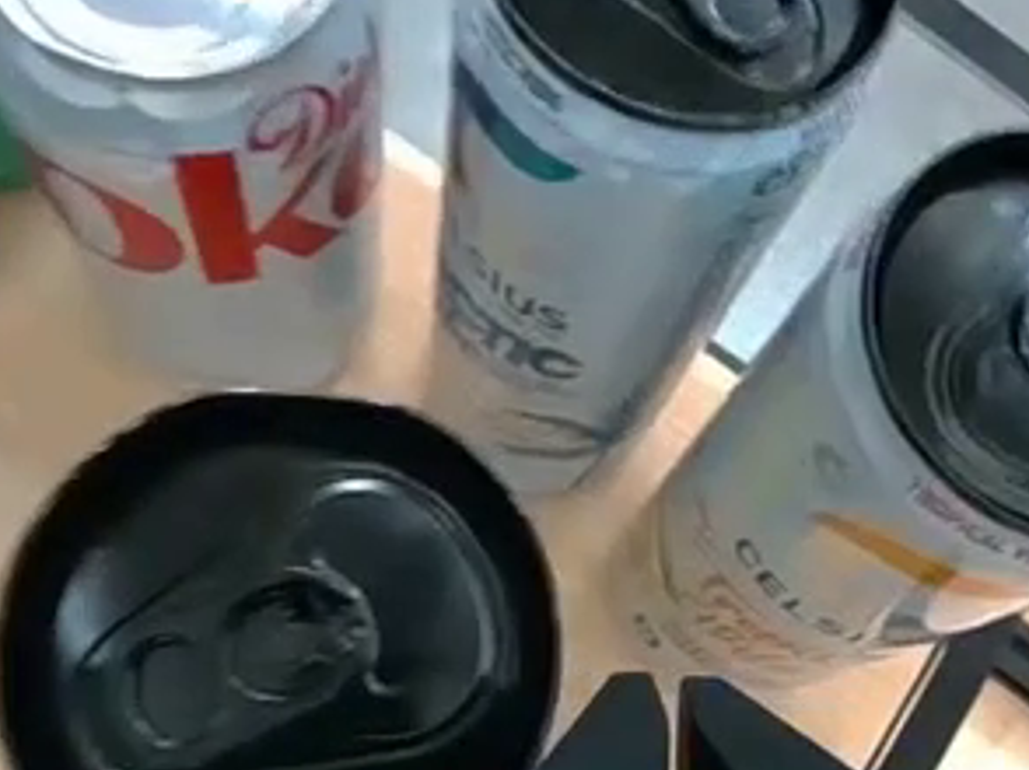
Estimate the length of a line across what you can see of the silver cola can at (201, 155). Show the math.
Actual size ~ 5.6 cm
Edges: (33, 155), (379, 155)
Size in the image = 379 - 33 = 346 px
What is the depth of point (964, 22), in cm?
155.1
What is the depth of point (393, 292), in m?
0.285
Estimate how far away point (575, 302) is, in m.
0.178
